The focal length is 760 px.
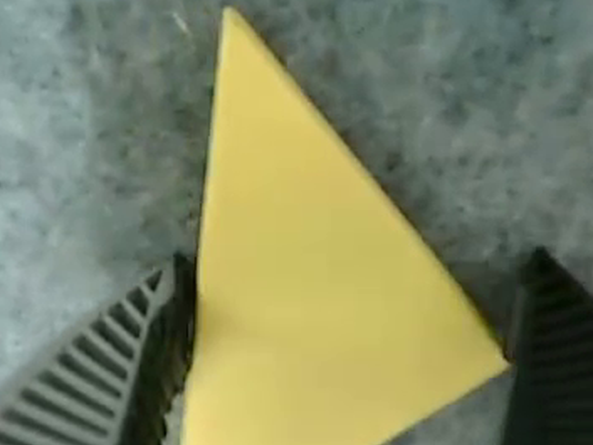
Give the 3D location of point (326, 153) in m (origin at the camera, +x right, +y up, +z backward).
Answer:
(0.004, 0.010, -0.108)

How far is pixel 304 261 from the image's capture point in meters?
0.113

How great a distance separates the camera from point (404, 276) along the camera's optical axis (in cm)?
11.4

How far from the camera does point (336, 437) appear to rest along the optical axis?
12.4cm

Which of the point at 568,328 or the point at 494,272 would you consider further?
the point at 494,272

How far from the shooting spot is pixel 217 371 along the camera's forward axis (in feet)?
0.395

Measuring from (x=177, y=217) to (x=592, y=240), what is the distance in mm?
66

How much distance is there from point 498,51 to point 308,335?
0.166 feet

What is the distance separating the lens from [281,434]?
124mm

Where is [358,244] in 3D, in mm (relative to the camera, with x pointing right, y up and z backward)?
(9, -3, -112)

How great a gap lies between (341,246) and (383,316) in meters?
0.013

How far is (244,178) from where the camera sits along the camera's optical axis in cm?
10.9

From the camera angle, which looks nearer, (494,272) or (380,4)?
(380,4)

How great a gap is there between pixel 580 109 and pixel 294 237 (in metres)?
0.046

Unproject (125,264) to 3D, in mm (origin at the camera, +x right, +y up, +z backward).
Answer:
(-28, -7, -122)

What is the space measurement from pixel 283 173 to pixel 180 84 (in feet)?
0.064

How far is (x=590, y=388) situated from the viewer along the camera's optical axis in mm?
93

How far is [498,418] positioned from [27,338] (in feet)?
0.272

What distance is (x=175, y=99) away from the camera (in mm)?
109

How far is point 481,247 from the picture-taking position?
12.4 cm
